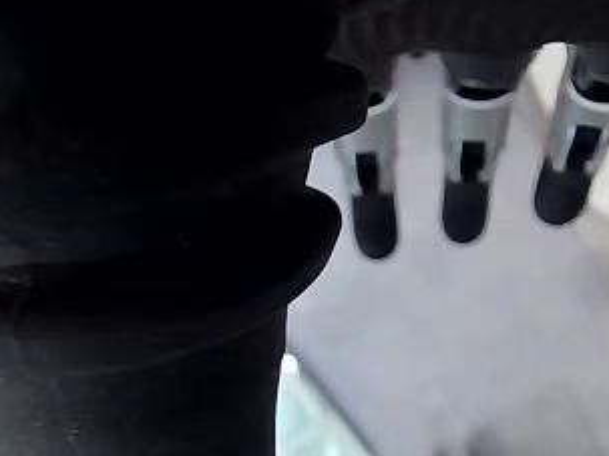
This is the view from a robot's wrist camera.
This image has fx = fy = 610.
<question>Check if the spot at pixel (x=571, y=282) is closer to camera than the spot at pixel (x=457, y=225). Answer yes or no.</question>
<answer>No.</answer>
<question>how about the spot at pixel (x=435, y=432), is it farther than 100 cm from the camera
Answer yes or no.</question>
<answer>No.</answer>
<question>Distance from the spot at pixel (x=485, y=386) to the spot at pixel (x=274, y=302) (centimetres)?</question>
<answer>61.0 cm.</answer>
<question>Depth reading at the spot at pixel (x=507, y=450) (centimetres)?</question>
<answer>62.9 cm.</answer>
